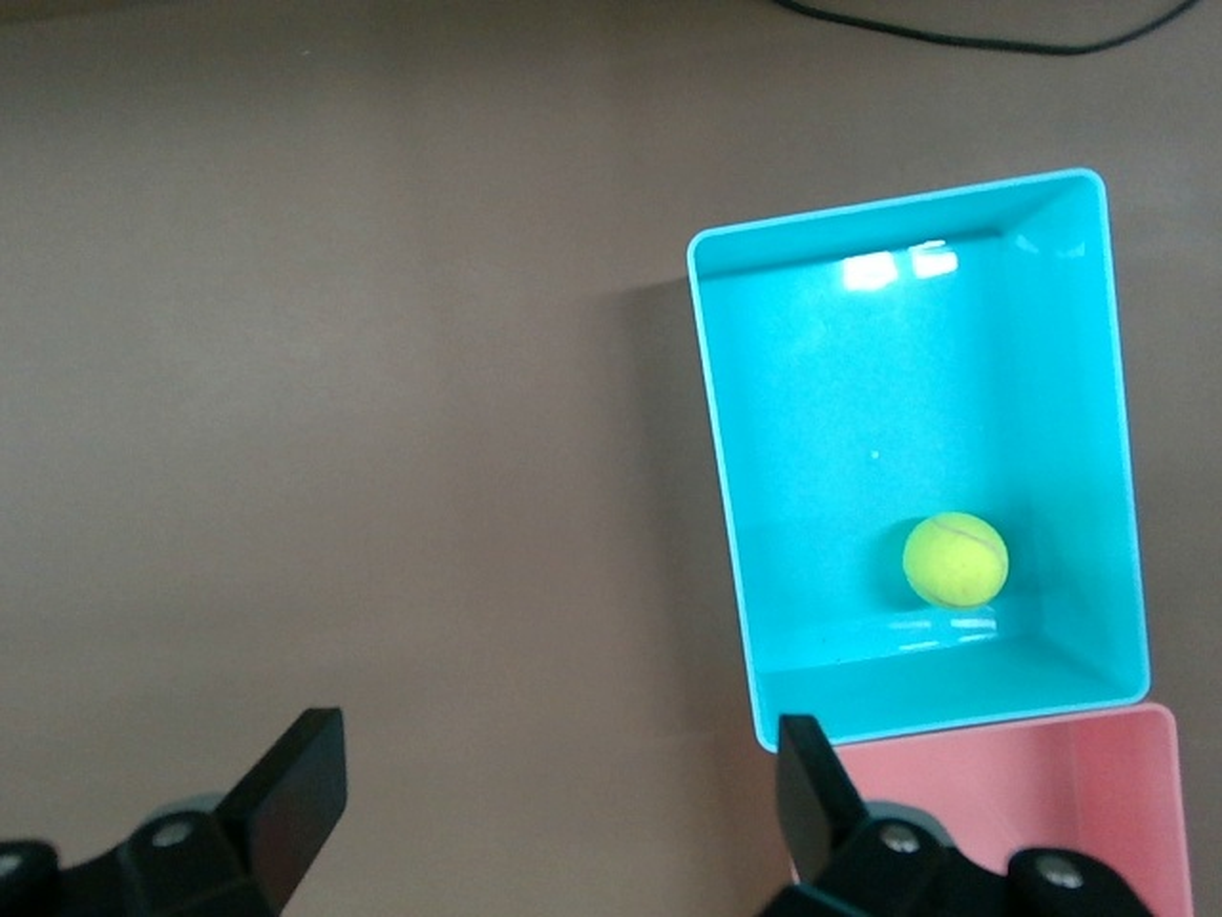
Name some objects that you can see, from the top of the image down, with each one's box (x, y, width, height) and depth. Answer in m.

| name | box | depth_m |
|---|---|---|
| blue plastic bin | [689, 170, 460, 579] | 0.531 |
| yellow tennis ball | [903, 512, 105, 97] | 0.489 |
| pink plastic bin | [836, 703, 357, 214] | 0.516 |

